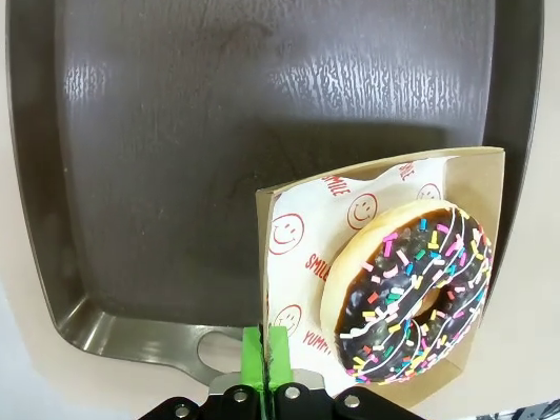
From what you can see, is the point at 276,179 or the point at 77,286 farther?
the point at 77,286

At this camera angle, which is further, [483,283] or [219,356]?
[219,356]

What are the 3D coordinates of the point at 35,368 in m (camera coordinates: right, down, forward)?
(-0.225, 0.144, 0.278)

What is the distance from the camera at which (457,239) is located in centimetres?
15.7

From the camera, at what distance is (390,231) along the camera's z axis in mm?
146

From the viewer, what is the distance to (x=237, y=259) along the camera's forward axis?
228mm

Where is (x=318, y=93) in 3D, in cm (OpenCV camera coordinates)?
(2.0, -6.0, 19.1)

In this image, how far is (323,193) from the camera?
141 millimetres

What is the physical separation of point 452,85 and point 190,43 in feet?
0.464

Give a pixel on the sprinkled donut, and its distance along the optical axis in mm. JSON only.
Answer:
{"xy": [413, 292], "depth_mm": 154}

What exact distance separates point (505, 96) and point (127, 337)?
284 millimetres

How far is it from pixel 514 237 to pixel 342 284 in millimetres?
158

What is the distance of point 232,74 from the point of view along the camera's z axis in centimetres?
18.8

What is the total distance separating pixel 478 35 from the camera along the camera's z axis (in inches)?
6.96

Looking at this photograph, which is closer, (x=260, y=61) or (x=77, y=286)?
(x=260, y=61)

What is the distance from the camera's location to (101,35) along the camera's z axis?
17.8cm

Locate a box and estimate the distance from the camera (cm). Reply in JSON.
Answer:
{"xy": [485, 185], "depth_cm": 17.1}

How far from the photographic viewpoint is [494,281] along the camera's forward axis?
0.206 meters

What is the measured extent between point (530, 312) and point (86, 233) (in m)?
0.332
